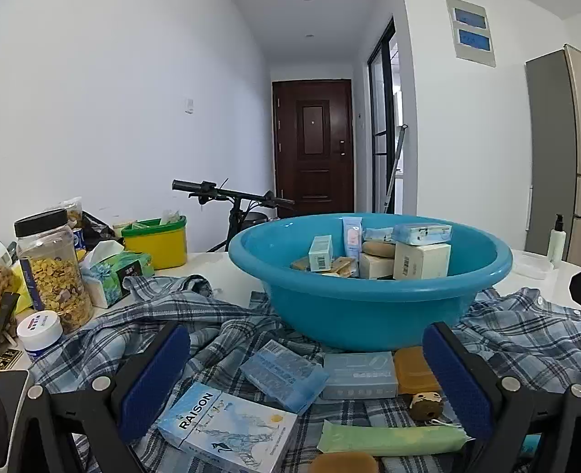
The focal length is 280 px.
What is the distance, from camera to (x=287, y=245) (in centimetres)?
44.1

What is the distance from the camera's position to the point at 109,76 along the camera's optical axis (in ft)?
2.206

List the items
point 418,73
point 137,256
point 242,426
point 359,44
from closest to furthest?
point 242,426, point 137,256, point 418,73, point 359,44

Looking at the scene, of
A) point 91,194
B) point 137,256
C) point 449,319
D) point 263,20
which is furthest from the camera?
point 263,20

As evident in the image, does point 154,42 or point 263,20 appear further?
point 263,20

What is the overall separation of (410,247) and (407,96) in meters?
1.611

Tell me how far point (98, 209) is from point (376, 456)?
899 millimetres

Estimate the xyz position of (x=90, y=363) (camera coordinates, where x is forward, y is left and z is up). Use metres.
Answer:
(0.194, 0.192, -0.117)

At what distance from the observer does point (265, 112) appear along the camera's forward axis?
11.460 feet

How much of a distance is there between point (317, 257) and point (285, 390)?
21.6 centimetres

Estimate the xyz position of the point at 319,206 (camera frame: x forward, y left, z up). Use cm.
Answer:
(440.5, -46.3, 47.7)

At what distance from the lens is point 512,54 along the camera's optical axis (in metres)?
1.163

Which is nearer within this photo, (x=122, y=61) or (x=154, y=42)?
(x=122, y=61)

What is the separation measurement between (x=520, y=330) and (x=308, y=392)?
0.276 m

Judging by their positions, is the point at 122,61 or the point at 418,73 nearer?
the point at 122,61

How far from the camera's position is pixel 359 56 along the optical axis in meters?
3.065

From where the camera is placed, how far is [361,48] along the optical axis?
2.870 metres

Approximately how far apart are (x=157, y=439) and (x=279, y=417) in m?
0.094

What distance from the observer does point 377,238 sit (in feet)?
1.406

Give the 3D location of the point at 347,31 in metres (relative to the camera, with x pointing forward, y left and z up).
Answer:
(2.529, -0.614, 2.357)

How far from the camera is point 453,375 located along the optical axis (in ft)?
0.240

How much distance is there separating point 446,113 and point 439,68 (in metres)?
0.301

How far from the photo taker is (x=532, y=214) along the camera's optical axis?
1417 mm
